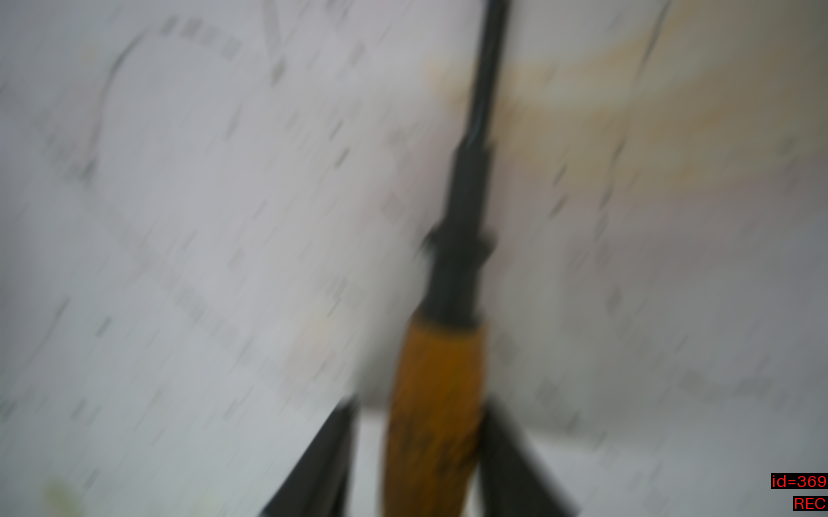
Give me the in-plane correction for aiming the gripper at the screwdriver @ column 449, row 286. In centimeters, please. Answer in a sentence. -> Jog 0.9 cm right and 5.0 cm up.
